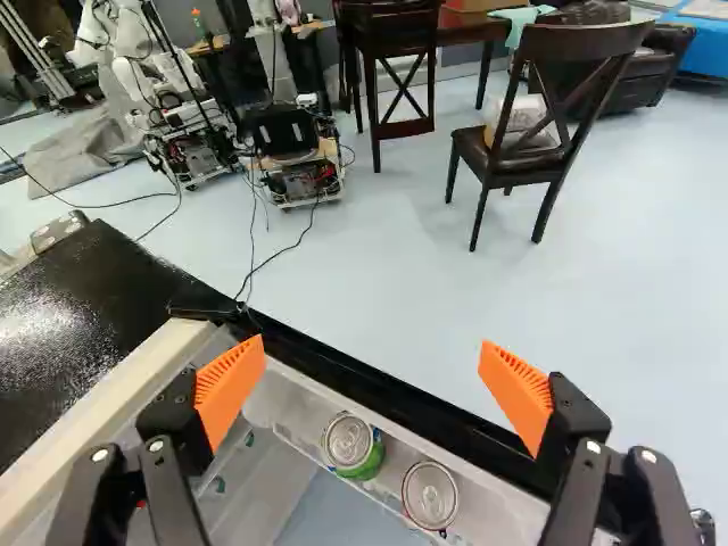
Which of the spot at (199, 117) and the table at (487, 32) is the camera farther from? Use a full sentence. Answer: Looking at the spot at (199, 117) and the table at (487, 32), the one further back is the spot at (199, 117).
How far off is the spot at (228, 265) from whoever took this picture? Measure in metres. Use a full sentence. Answer: Relative to the camera, the spot at (228, 265) sits at a depth of 1.53 metres.
Tell me the distance from the camera to the spot at (557, 340). Measure in metres. Use a full sentence. Answer: The depth of the spot at (557, 340) is 1.08 metres.
Between the spot at (406, 149) and the spot at (509, 21), which is at greater depth? Use a full sentence. Answer: Comparing the spot at (406, 149) with the spot at (509, 21), the object at greater depth is the spot at (406, 149).
Which sits closer to the camera, the spot at (501, 385) or the spot at (463, 358), in this frame? Use a full sentence. Answer: In the comparison between the spot at (501, 385) and the spot at (463, 358), the closer to the camera is the spot at (501, 385).
Not the pixel distance, the real one: how far is the spot at (509, 21) from the table at (487, 32)? Measure in metres. Use a full sentence. Answer: The segment joining the spot at (509, 21) and the table at (487, 32) has a length of 0.12 metres.
Distance between the spot at (199, 117) and the spot at (228, 265) please
Measure in metres. Use a full sentence. Answer: The distance from the spot at (199, 117) to the spot at (228, 265) is 1.11 metres.
